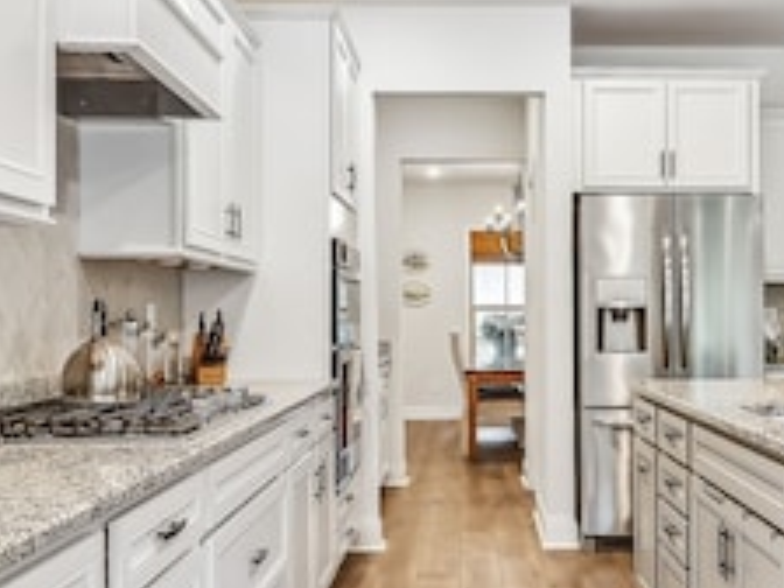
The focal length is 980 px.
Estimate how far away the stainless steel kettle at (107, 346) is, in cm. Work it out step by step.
Endpoints: (101, 299), (101, 404)
Physical size ≈ 29.3 cm
Size in pixels = 404 - 299 = 105 px
Depth = focal length * physical size / size in pixels = 980 * 29.3 / 105 = 273.5 cm
